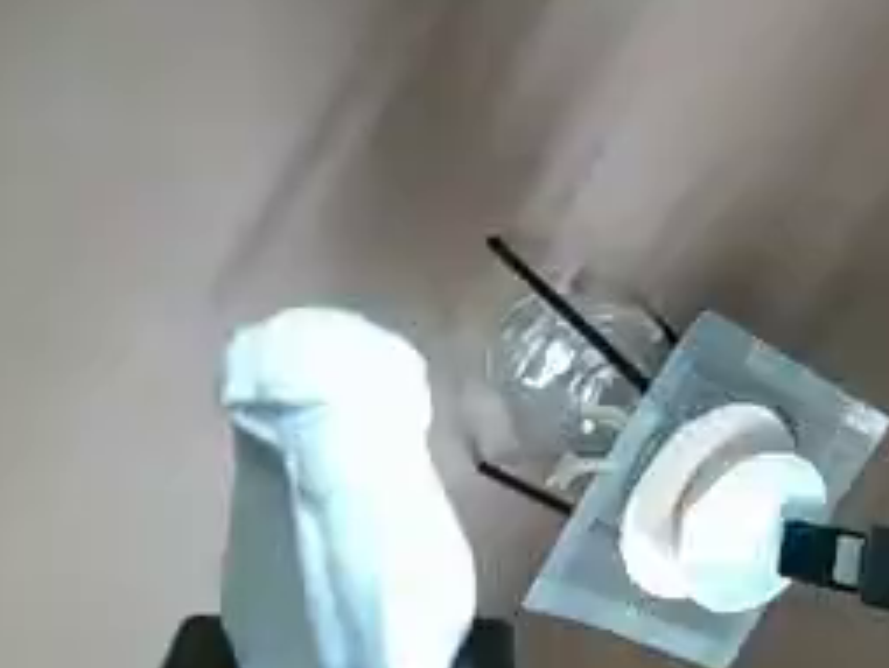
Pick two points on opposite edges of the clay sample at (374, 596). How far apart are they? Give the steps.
True span: about 2.7 cm
Edges: (221, 594), (473, 598)
Span in the image = sqrt((473 - 221)^2 + (598 - 594)^2) = 252 px
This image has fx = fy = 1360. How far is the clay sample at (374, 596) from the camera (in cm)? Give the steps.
Distance = focal length * true span / span in the image = 1360 * 2.7 / 252 = 14.6 cm
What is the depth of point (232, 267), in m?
0.513
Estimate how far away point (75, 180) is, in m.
0.473
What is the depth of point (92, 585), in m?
0.534
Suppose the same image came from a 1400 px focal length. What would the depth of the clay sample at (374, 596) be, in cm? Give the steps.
Distance = focal length * true span / span in the image = 1400 * 2.7 / 252 = 15.0 cm
